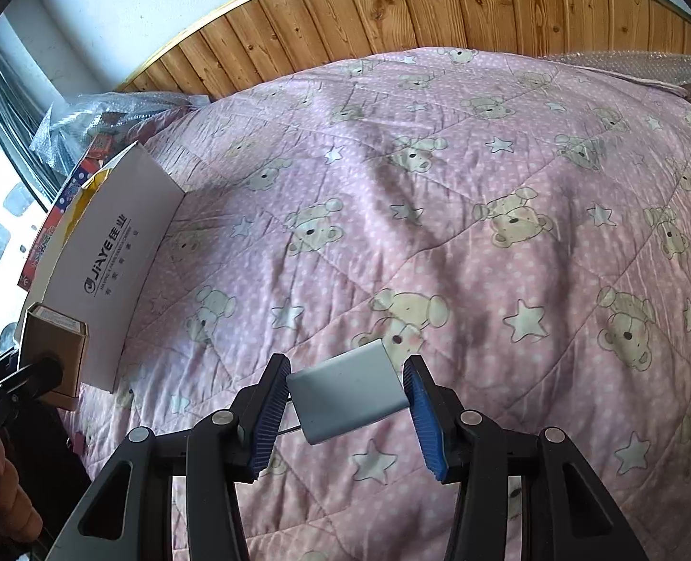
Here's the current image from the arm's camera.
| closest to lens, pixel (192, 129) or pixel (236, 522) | pixel (236, 522) |
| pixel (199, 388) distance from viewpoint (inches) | 8.4 |
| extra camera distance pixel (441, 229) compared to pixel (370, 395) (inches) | 4.4 |
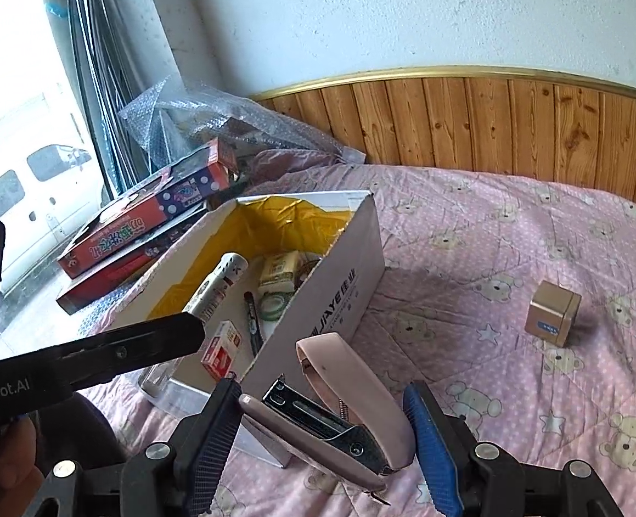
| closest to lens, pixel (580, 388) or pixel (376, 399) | pixel (376, 399) |
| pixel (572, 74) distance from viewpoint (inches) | 16.1 |
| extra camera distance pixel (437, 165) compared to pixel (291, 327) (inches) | 17.9 |
